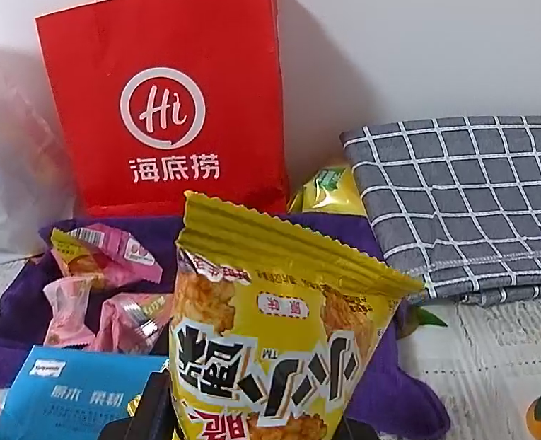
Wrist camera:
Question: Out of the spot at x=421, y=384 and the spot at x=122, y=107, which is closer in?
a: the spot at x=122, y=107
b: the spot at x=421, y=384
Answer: b

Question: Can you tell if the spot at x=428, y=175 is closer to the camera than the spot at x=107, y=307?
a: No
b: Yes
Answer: a

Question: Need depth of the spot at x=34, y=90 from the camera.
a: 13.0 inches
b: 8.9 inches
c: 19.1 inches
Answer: c

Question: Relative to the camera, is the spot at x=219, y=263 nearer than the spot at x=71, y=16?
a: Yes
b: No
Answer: a

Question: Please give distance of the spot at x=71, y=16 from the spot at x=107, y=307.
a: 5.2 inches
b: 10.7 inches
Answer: b

